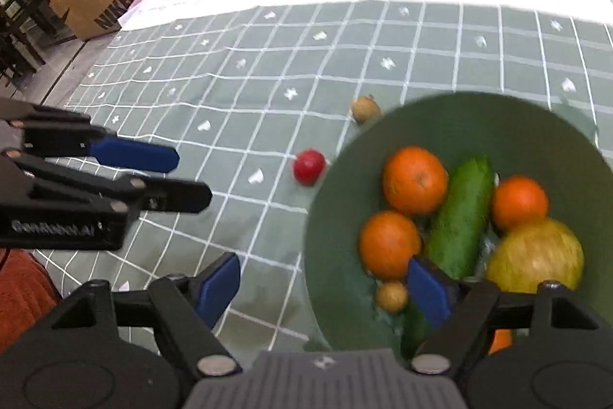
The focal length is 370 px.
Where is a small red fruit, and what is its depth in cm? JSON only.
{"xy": [310, 163], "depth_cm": 30.2}
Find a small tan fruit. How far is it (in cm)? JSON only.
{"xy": [391, 296], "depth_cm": 22.7}
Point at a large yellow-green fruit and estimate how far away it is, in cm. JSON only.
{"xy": [542, 250], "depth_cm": 17.6}
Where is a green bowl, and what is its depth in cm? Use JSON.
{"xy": [523, 138], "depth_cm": 22.1}
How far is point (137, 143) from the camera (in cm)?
19.3
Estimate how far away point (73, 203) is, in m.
0.112
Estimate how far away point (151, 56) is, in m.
0.519
